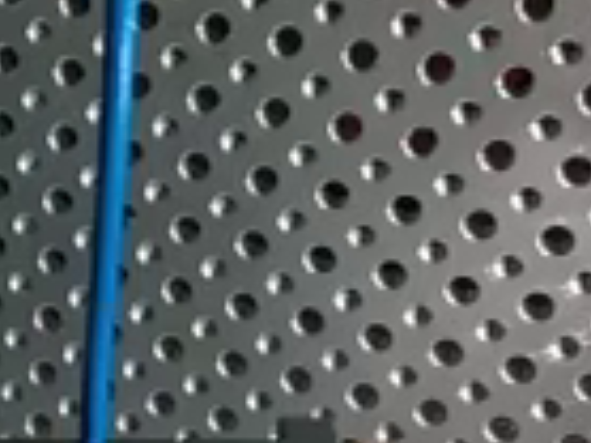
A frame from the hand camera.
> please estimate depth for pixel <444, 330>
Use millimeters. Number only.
374
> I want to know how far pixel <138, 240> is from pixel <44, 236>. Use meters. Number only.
0.030
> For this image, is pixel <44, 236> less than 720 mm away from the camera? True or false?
True.
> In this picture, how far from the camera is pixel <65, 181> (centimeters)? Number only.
37.8
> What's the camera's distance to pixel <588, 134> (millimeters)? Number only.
347
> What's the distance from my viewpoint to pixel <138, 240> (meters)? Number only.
0.380
